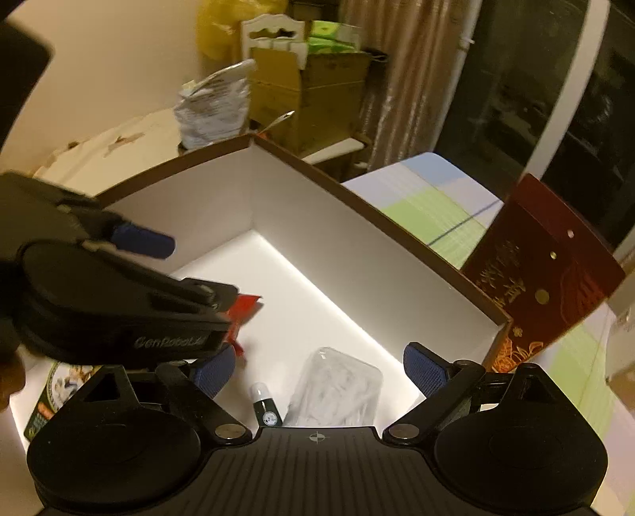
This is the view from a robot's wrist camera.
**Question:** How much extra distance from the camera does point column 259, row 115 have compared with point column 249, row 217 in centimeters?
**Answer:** roughly 60.1 centimeters

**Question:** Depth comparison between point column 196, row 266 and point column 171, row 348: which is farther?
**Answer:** point column 196, row 266

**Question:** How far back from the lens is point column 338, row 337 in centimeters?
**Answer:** roughly 24.0 centimeters

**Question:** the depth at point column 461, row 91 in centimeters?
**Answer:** roughly 120.1 centimeters

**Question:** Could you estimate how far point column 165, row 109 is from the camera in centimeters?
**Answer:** roughly 110.4 centimeters

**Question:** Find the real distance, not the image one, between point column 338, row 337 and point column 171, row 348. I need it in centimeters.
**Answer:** roughly 16.6 centimeters

